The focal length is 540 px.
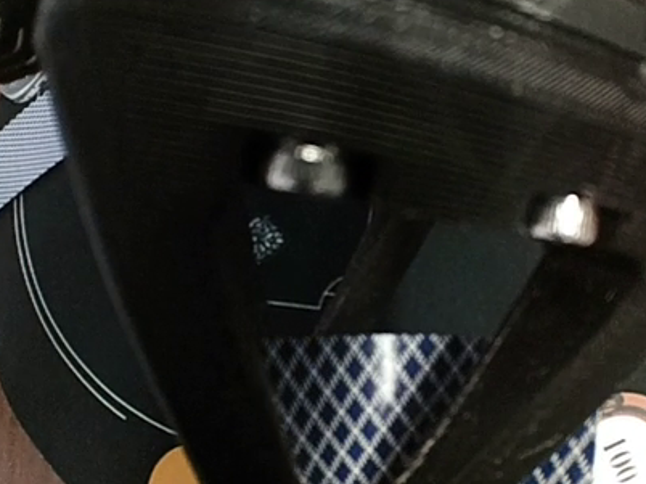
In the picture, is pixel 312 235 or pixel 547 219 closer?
pixel 547 219

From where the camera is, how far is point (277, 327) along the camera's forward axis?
19.7 centimetres

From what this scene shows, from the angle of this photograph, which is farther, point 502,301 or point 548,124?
point 502,301

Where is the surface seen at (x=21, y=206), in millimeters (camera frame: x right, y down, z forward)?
(-171, -18, 275)

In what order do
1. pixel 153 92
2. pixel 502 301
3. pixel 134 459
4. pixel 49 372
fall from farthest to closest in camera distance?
1. pixel 49 372
2. pixel 134 459
3. pixel 502 301
4. pixel 153 92

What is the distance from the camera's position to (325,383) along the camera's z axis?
0.070 metres

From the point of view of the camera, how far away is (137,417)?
207mm

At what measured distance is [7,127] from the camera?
0.305m

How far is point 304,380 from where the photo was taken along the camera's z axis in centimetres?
7.1

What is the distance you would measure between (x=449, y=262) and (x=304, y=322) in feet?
0.183

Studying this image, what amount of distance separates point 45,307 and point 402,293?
6.95 inches

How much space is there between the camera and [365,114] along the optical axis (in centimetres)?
3.5

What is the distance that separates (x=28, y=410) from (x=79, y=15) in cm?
25.7

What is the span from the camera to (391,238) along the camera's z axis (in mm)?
127

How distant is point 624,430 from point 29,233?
0.284m

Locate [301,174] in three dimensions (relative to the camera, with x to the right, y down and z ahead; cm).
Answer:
(-0.2, -0.5, 3.7)

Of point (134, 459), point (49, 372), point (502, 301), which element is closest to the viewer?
point (502, 301)

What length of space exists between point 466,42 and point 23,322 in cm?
27.6

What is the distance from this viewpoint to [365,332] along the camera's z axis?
0.419 feet

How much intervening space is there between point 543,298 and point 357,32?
33 millimetres

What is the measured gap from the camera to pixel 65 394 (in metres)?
0.224

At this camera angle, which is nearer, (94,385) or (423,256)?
(423,256)

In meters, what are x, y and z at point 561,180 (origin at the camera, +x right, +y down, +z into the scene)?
(0.018, -0.005, 0.038)
